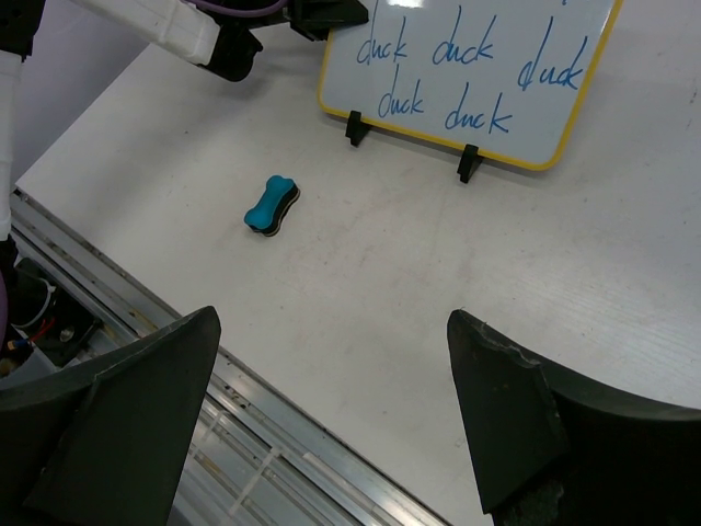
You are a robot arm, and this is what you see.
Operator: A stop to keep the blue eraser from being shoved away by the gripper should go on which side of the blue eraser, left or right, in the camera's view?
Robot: left
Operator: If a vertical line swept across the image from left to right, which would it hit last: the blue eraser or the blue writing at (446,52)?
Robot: the blue writing
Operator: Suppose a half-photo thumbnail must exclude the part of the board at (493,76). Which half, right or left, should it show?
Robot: left
